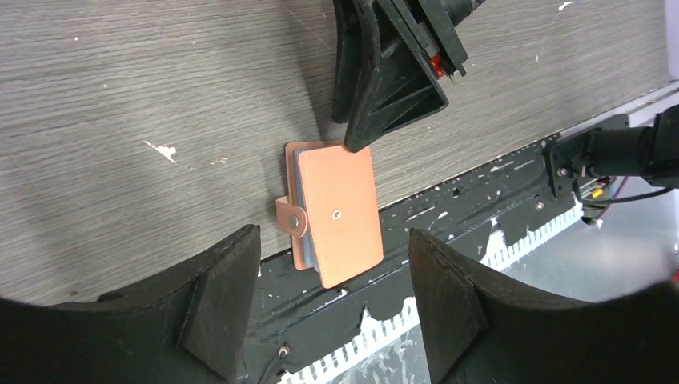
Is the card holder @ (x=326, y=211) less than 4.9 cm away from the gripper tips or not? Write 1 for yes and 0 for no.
0
